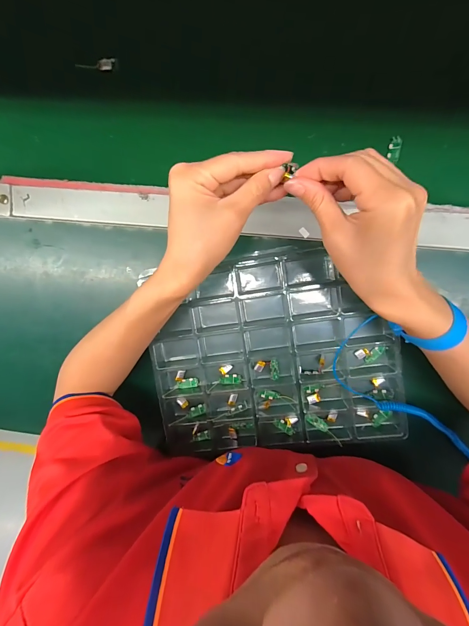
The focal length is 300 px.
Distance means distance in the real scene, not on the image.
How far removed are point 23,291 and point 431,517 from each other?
510mm

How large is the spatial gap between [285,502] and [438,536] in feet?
0.372

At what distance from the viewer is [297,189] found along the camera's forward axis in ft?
0.737

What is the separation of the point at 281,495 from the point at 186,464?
0.163 meters

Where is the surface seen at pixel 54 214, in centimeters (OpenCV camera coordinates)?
(-23.7, -12.9, 39.2)

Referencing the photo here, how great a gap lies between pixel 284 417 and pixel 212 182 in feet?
0.957

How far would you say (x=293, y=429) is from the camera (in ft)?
1.251

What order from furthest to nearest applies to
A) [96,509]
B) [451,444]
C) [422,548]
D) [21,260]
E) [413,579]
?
1. [21,260]
2. [451,444]
3. [96,509]
4. [422,548]
5. [413,579]

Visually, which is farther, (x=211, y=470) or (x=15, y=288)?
(x=15, y=288)

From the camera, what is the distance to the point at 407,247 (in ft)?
0.675

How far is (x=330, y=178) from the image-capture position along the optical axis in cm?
21.2

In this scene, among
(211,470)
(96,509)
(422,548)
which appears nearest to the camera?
(422,548)

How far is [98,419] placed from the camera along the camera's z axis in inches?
11.51

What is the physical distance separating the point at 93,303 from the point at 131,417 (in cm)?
16.1

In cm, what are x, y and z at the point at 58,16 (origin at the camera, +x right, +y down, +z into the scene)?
(-37.1, -62.5, 62.9)

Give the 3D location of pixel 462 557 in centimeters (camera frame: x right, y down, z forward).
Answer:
(15.8, 16.9, 20.7)

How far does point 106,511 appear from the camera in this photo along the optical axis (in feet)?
0.791

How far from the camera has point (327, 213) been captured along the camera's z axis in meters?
0.221

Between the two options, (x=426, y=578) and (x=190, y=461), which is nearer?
(x=426, y=578)

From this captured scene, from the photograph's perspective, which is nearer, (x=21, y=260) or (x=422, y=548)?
(x=422, y=548)

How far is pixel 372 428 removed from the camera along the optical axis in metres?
0.366

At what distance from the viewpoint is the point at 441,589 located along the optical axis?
182 millimetres

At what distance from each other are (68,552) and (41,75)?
87.3cm
